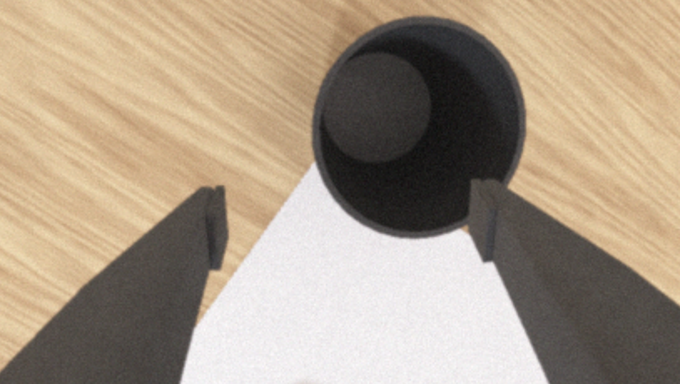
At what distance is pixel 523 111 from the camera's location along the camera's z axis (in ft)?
0.805

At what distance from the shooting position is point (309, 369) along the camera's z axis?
34.4 cm

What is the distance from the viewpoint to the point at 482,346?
0.360m

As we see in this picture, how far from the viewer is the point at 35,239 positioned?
0.993ft

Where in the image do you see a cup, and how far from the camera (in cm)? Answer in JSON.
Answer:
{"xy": [416, 126], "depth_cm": 31.7}

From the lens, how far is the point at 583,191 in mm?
350

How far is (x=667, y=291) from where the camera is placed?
1.247 ft

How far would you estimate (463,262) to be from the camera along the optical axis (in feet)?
1.130

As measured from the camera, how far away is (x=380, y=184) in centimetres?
29.1
